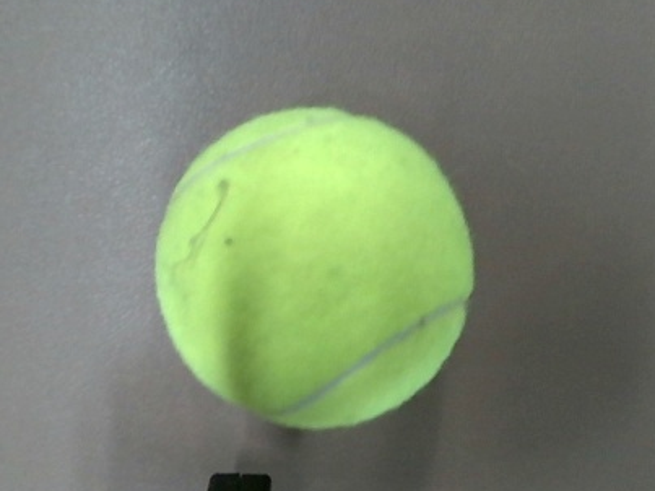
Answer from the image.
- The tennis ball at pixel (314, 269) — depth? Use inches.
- 4.5 inches
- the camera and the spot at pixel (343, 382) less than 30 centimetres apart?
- yep
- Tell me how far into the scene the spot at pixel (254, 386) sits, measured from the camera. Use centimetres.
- 12.1 centimetres
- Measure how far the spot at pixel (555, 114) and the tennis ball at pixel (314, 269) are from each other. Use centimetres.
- 8.1 centimetres
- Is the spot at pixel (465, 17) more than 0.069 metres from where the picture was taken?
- yep
